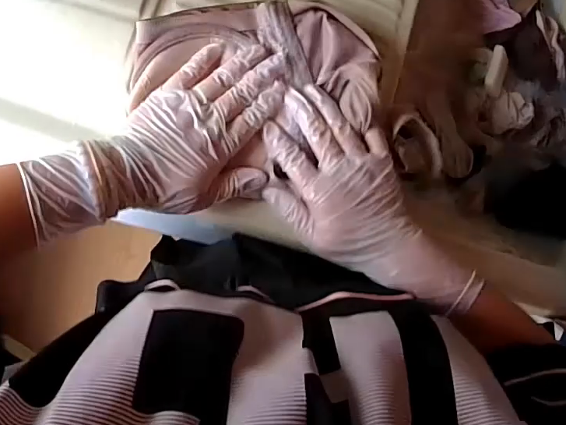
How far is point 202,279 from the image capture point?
0.39 meters

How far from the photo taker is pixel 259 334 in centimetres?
23.1

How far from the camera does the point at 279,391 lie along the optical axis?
0.19m

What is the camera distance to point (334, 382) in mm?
211

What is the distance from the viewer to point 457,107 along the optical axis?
1.905ft

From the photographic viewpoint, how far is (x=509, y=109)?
555 mm

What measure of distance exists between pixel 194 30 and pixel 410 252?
260 millimetres

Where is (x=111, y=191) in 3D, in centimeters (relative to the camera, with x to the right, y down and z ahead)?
(-12.2, -1.3, 32.8)

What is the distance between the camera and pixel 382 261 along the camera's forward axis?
39.8 cm

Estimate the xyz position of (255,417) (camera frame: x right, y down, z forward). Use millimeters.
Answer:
(-9, 82, 178)

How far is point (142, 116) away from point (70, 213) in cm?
10.3

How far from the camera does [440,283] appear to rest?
36.5 centimetres

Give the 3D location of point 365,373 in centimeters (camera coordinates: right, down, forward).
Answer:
(3.8, 7.2, 20.5)

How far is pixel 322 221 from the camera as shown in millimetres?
394
